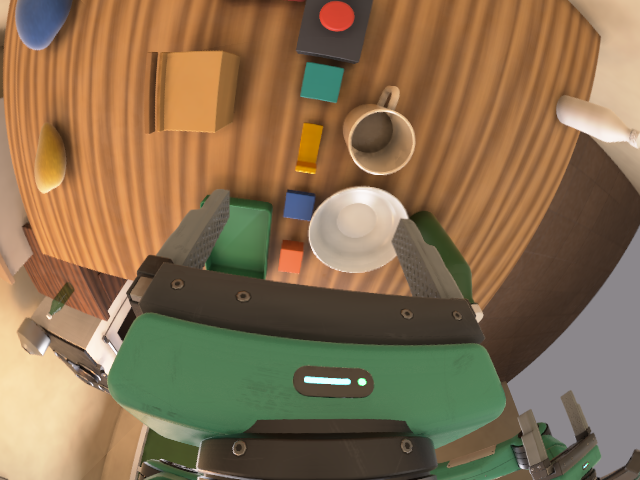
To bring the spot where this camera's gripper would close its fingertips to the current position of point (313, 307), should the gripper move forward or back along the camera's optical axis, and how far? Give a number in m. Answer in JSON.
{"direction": "back", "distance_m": 0.092}

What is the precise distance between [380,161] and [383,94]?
0.360 ft

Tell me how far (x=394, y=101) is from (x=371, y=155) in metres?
0.123

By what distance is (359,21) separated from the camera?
0.277 metres

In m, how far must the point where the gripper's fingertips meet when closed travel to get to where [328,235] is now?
0.357

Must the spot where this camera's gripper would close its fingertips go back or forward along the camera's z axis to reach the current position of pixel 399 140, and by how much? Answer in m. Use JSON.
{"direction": "forward", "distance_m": 0.216}

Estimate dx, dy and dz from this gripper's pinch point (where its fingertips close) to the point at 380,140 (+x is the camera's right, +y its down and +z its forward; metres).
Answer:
(0.109, -0.159, 0.255)

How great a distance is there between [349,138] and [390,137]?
130 mm

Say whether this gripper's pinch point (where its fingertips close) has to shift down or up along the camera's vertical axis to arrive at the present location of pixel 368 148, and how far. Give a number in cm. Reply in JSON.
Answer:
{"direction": "up", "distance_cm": 14.5}

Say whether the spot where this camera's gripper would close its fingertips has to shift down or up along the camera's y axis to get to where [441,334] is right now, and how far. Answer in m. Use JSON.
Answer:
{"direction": "down", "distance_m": 0.045}

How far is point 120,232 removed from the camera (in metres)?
0.522

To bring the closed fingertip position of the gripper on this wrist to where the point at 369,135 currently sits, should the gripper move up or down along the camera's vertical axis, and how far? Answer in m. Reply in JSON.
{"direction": "up", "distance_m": 0.165}

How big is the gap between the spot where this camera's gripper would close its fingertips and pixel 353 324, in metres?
0.103

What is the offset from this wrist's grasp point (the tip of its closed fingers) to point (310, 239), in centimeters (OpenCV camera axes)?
(-1.4, 1.4, 31.2)

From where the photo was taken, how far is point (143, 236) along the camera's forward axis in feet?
1.742

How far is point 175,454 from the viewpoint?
203.8cm

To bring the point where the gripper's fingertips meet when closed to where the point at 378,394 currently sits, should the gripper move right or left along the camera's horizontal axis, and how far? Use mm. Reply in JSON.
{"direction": "right", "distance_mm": 17}

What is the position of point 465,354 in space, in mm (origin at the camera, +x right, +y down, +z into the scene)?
(44, 35, 64)

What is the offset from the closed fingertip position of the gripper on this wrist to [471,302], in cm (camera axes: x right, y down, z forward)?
(22.3, 10.6, 15.8)

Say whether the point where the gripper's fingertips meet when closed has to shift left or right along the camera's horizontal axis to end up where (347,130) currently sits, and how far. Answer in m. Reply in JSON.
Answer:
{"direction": "right", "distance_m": 0.043}
